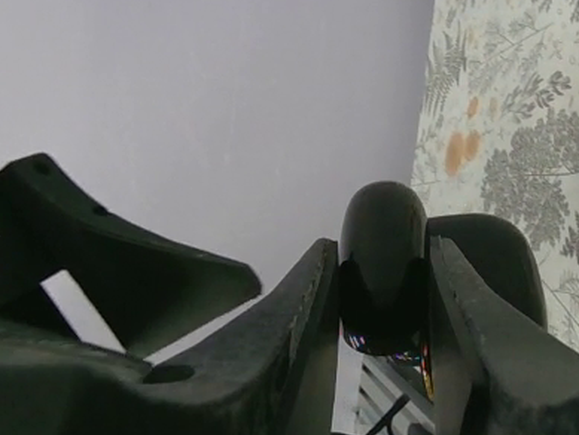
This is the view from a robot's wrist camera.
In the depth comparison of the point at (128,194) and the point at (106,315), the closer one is the point at (106,315).
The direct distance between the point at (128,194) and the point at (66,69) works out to 0.161 metres.
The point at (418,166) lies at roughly 0.738 metres from the camera.
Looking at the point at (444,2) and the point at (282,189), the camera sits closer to the point at (444,2).
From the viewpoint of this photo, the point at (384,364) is 0.781 metres away.
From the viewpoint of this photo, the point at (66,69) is 0.781 metres away.
